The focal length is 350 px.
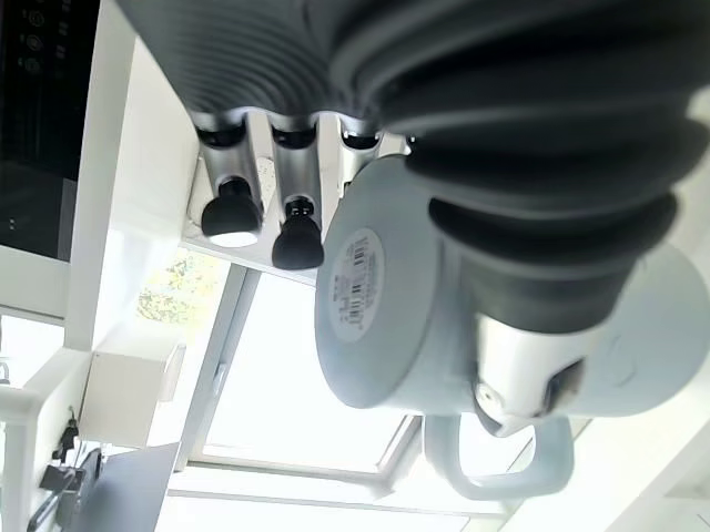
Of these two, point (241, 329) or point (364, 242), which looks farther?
point (241, 329)

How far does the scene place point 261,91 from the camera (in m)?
0.080

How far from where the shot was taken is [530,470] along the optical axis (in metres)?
0.125

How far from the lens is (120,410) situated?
71.2 centimetres

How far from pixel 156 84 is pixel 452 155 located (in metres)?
0.568

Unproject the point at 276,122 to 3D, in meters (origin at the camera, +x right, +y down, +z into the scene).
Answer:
(-0.026, -0.049, 0.103)

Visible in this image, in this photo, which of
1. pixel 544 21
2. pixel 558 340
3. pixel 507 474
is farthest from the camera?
pixel 507 474

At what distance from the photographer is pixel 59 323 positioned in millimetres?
476

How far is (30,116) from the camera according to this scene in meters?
0.388

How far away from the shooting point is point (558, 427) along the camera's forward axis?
122mm

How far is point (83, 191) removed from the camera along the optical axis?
40.6 cm

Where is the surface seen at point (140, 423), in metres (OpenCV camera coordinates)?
(-0.474, 0.295, 0.731)

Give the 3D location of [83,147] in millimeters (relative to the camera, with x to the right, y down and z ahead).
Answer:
(-315, -156, 386)

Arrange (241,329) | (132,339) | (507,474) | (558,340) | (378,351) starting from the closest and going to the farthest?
(558,340), (378,351), (507,474), (132,339), (241,329)

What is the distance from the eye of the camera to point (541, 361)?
0.251 feet

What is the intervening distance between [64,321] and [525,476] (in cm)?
58.7

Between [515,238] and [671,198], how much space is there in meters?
0.025

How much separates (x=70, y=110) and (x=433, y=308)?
0.514m

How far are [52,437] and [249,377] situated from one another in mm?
1155

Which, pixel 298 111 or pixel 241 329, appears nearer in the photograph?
pixel 298 111

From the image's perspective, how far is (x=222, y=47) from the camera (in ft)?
0.218

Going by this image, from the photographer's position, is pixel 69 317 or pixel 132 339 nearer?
pixel 69 317

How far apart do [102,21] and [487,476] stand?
50.2 cm
